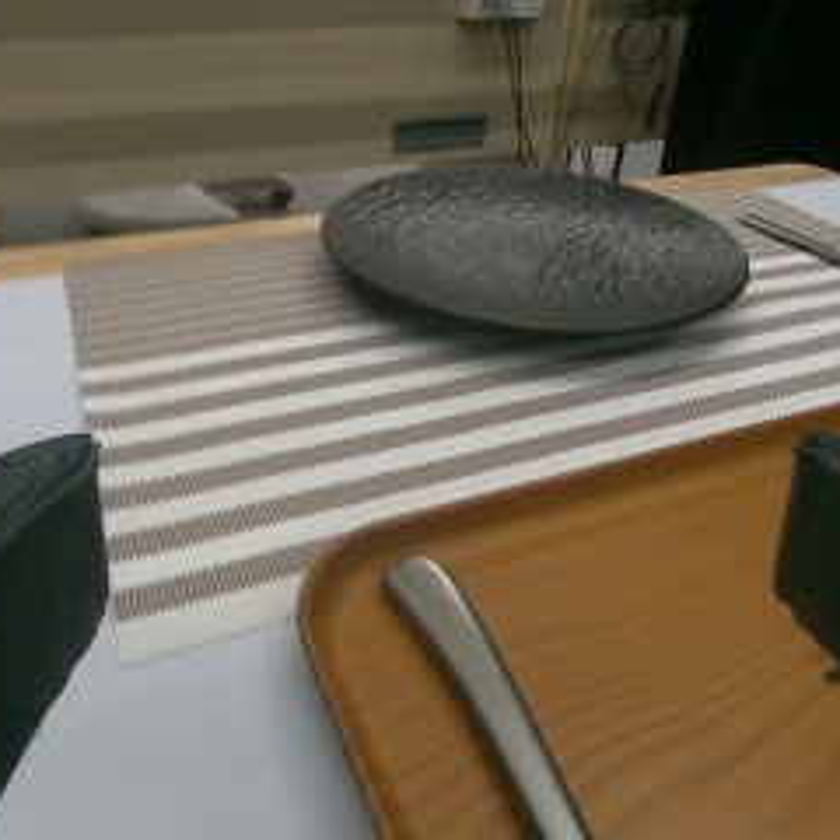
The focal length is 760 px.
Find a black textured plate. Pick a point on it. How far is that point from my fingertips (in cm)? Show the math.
Where the fingertips would meet: pixel (423, 468), depth ~ 11.4 cm
Black textured plate: pixel (530, 250), depth ~ 39.7 cm
Forward = object depth - fingertip depth = 39.7 - 11.4 = 28.3 cm
Right of the fingertips ~ 8.0 cm
Down from the fingertips ~ -9.5 cm
Total distance = sqrt(forward**2 + right**2 + down**2) = sqrt(28.3**2 + 8.0**2 + (-9.5)**2) = 30.9 cm
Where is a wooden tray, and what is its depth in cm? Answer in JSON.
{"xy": [610, 561], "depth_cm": 22.0}
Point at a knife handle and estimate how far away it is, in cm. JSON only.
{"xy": [425, 596], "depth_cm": 20.0}
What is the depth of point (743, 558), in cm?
22.2
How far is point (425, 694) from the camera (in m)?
0.181
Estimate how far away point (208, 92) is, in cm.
133.3
